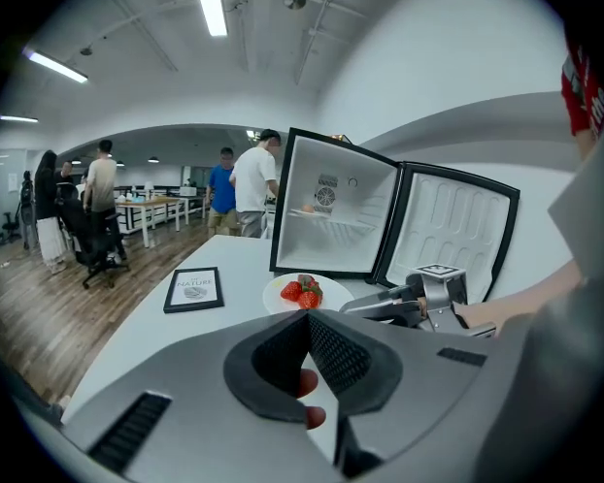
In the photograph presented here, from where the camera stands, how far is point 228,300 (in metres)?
0.363

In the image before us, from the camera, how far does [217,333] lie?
6.9cm

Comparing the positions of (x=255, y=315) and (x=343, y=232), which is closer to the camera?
(x=255, y=315)

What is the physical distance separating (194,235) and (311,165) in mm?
3169

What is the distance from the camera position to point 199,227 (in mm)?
3264

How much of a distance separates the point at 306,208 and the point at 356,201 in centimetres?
30.8

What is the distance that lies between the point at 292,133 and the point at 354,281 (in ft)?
1.862

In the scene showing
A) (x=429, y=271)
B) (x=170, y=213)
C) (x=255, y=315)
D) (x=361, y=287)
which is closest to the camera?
(x=429, y=271)

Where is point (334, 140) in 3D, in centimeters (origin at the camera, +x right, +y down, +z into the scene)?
(9.8, -30.8, 38.5)

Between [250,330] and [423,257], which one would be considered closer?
[250,330]

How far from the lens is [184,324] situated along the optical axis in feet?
0.824

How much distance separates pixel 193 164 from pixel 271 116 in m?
3.481

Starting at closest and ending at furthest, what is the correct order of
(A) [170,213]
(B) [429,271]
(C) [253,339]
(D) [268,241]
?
1. (C) [253,339]
2. (B) [429,271]
3. (D) [268,241]
4. (A) [170,213]

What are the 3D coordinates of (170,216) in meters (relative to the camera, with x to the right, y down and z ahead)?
(-3.597, -0.659, 3.211)

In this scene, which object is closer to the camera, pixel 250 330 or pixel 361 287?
pixel 250 330

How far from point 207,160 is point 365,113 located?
4.888 m

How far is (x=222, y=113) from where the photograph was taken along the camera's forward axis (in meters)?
1.789

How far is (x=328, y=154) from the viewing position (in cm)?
46.3

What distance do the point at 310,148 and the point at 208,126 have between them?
284.5cm

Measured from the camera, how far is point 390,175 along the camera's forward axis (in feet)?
1.519

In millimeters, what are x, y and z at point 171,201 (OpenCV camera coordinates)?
(-2760, -836, 2449)

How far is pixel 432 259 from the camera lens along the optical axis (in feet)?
1.258

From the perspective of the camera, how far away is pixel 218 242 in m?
0.737
